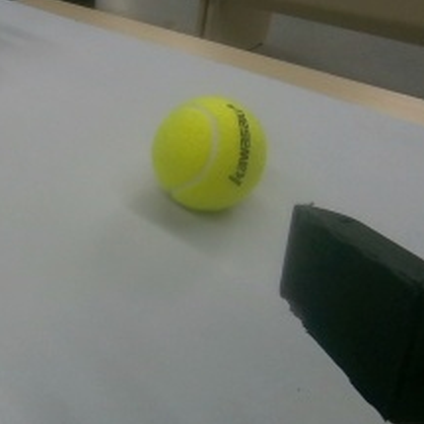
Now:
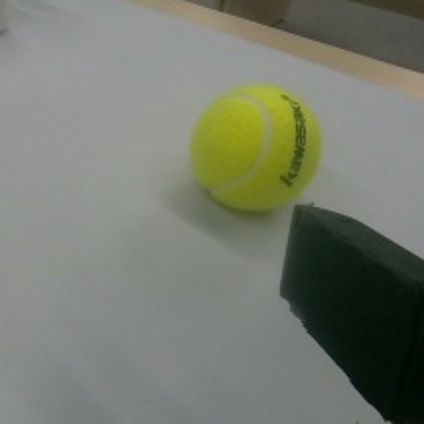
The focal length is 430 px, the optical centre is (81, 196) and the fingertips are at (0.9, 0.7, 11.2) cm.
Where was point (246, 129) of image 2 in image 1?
[196, 135]
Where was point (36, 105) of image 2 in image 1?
[15, 124]
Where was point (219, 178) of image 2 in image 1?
[177, 181]
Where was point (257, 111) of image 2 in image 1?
[205, 118]
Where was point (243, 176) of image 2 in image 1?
[197, 178]
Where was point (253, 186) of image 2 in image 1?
[206, 186]
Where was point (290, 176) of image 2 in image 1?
[239, 176]
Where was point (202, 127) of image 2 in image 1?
[159, 135]
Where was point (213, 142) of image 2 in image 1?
[170, 149]
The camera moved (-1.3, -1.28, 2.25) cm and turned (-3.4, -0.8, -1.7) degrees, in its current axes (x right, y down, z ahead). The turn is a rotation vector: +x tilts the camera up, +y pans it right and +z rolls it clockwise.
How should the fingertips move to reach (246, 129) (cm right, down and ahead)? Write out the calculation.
Same point in image 1: (196, 135)
Lens distortion: small
Corrected for the turn = (196, 135) rotated by (3.4, 0.8, 1.7) degrees = (206, 112)
Parallax in x = 206 − 246 = -40 px
Pixels from centre = 206 − 81 = 125 px
Depth = (focal length × move right − pixels from centre × move ahead) ÷ parallax = (430 × (-1.3) − 125 × 2.25) ÷ (-40) = (-559 − 281.25) ÷ (-40) = -840.25 ÷ (-40) = 21.0 cm
Right of the camera = (x − centre x) × depth ÷ focal length = (246 − 81) × 21.0 ÷ 430 = 8.1 cm
Down from the camera = (y − centre y) × depth ÷ focal length = (129 − 196) × 21.0 ÷ 430 = -3.3 cm
Offset = (right, down, depth) − fingertips = (8.1, -3.3, 21.0) − (0.9, 0.7, 11.2) = (7.2, -4.0, 9.8) cm
If I closed now, would that point be between the fingertips? no
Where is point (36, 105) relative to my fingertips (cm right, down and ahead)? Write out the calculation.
Same point in image 1: (15, 124)
Lens distortion: small
Corrected for the turn = (15, 124) rotated by (3.4, 0.8, 1.7) degrees = (23, 96)
Parallax in x = 23 − 36 = -13 px
Pixels from centre = 23 − 81 = -58 px
Depth = (focal length × move right − pixels from centre × move ahead) ÷ parallax = (430 × (-1.3) − (-58) × 2.25) ÷ (-13) = (-559 − (-130.5)) ÷ (-13) = -428.5 ÷ (-13) = 33.0 cm
Right of the camera = (x − centre x) × depth ÷ focal length = (36 − 81) × 33.0 ÷ 430 = -3.5 cm
Down from the camera = (y − centre y) × depth ÷ focal length = (105 − 196) × 33.0 ÷ 430 = -7.0 cm
Offset = (right, down, depth) − fingertips = (-3.5, -7.0, 33.0) − (0.9, 0.7, 11.2) = (-4.4, -7.7, 21.8) cm
If I closed now, would that point be between the fingertips? no
